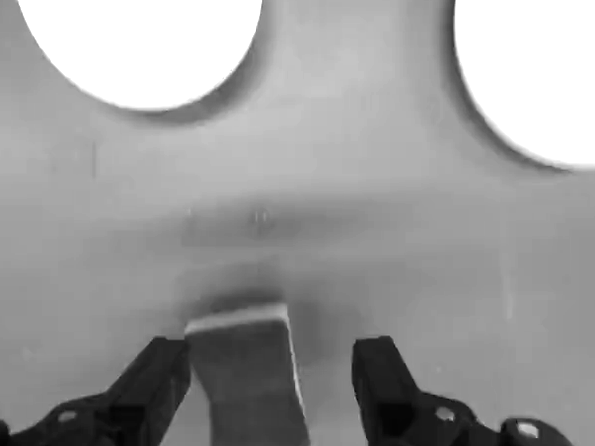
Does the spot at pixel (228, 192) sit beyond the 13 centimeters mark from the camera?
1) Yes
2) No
1
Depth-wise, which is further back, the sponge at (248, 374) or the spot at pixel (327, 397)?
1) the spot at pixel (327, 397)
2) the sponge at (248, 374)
1
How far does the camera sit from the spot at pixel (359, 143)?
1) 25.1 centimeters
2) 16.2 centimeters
1
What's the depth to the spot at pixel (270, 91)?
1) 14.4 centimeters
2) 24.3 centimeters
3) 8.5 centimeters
2
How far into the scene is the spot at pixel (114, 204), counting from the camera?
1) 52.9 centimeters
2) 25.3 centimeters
2
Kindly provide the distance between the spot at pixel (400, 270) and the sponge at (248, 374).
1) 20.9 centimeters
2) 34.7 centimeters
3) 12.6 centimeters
3
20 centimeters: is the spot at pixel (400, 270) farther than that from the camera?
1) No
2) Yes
2
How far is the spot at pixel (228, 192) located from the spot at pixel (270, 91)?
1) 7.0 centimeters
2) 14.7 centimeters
1
